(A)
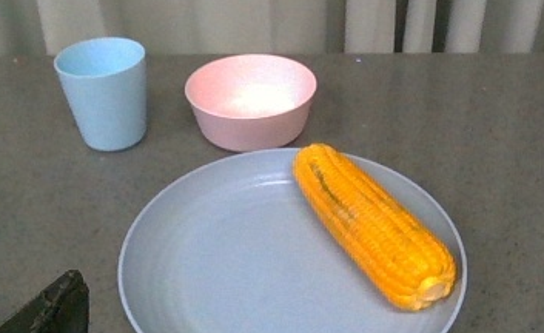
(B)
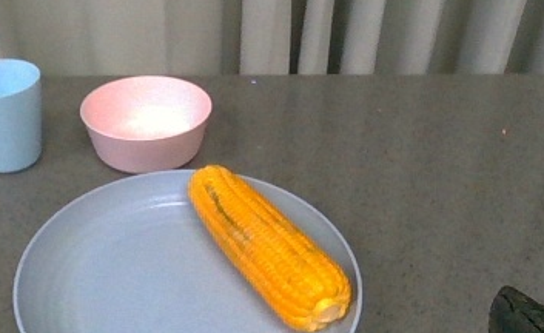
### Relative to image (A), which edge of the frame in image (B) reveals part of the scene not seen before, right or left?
Right.

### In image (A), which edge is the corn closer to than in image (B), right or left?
Right.

